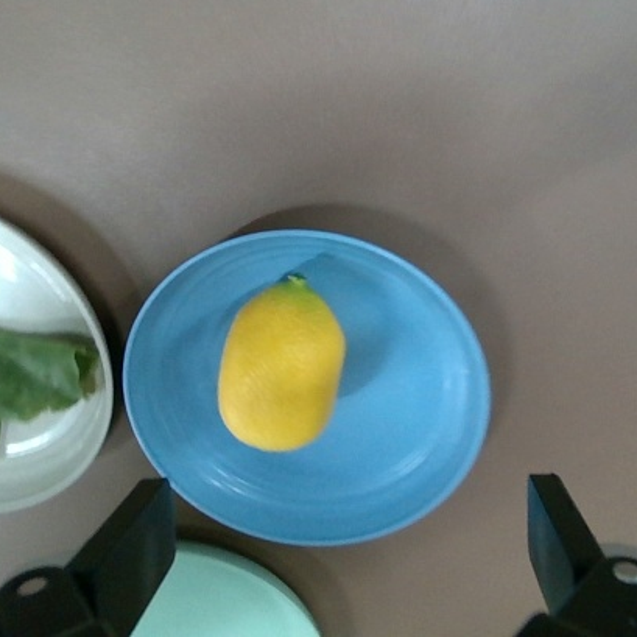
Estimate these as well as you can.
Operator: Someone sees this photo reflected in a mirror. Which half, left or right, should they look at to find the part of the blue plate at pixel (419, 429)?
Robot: Left.
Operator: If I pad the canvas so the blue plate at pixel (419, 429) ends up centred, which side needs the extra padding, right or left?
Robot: Right.
